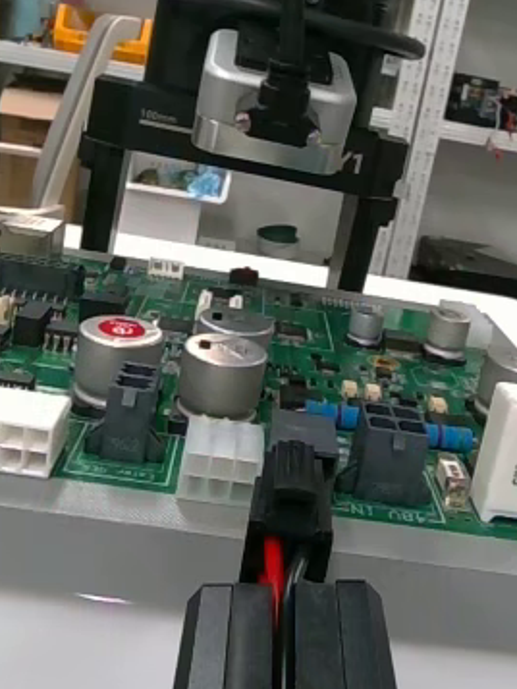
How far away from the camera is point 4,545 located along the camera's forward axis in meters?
0.14

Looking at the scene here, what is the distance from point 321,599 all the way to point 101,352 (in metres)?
0.08

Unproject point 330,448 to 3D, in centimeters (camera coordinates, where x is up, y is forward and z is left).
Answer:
(-1.9, 14.1, -1.3)

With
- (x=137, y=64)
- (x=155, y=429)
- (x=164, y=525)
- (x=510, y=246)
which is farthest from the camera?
(x=510, y=246)

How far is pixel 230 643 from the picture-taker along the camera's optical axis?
100 mm

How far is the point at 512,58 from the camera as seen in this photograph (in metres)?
2.72

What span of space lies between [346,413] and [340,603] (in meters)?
0.07

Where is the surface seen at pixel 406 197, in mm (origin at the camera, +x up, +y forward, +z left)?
(491, 2469, -492)

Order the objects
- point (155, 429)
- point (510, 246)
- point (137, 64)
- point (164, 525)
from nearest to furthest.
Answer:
point (164, 525)
point (155, 429)
point (137, 64)
point (510, 246)

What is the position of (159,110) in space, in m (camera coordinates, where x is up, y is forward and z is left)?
(0.080, 0.255, 0.034)

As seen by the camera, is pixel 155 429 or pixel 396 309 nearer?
pixel 155 429

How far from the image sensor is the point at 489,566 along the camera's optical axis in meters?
0.14

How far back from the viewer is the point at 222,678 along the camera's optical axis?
9.5 cm

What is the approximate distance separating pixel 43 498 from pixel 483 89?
2484 mm

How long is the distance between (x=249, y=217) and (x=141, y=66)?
2.347 ft

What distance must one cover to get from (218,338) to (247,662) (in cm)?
8.6

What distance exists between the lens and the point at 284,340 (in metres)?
0.23

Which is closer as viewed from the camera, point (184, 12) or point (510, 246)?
point (184, 12)

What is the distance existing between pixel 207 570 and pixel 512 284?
8.529 ft

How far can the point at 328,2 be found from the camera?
9.57 inches

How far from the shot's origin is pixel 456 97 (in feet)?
7.79

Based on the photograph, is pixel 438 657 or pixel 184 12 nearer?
pixel 438 657

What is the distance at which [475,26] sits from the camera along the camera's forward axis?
2669 millimetres
